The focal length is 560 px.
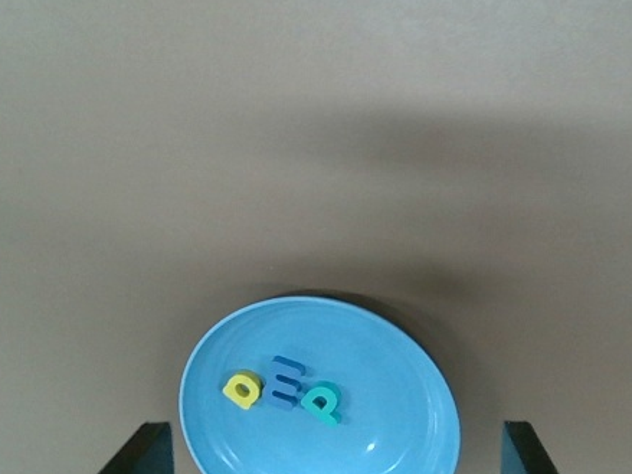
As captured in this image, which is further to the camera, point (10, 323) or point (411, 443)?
point (10, 323)

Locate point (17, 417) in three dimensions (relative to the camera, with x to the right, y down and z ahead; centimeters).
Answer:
(-24.1, 14.6, 48.3)

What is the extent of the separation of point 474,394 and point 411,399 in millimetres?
44

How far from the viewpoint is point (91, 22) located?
36.5cm

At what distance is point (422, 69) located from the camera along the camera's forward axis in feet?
1.058

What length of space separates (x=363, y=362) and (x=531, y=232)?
5.64 inches

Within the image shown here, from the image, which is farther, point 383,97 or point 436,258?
point 436,258

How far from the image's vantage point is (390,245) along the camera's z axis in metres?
0.360

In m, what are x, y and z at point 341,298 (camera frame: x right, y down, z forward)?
(0.018, 0.042, 0.380)

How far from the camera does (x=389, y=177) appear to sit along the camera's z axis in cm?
34.7

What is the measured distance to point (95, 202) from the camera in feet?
1.327

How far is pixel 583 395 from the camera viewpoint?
0.357 m

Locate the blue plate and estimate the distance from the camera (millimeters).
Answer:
[385, 461], 403 millimeters

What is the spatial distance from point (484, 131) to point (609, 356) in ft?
0.551

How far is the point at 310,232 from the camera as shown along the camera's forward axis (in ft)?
1.218

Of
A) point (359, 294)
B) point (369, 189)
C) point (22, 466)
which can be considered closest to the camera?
point (369, 189)

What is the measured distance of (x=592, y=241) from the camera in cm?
32.6

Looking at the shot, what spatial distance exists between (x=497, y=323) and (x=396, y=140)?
136 millimetres
